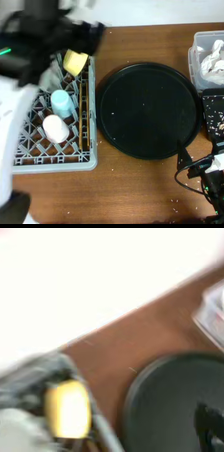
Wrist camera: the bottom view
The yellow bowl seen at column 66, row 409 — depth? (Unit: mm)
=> 361mm
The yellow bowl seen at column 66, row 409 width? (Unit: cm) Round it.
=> 9cm
